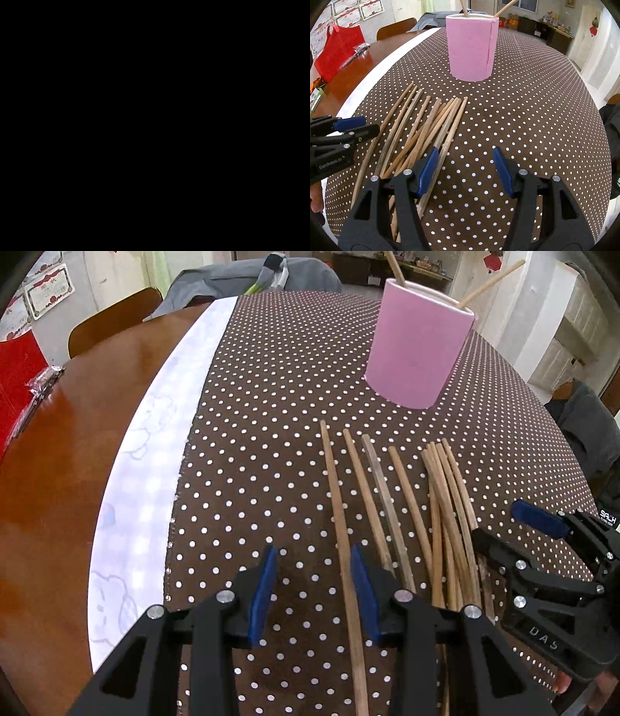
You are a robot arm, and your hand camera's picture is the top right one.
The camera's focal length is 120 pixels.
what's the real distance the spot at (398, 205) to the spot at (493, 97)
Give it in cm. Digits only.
18.2
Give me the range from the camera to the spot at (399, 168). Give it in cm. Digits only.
12.2
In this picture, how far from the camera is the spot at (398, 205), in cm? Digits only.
4.5
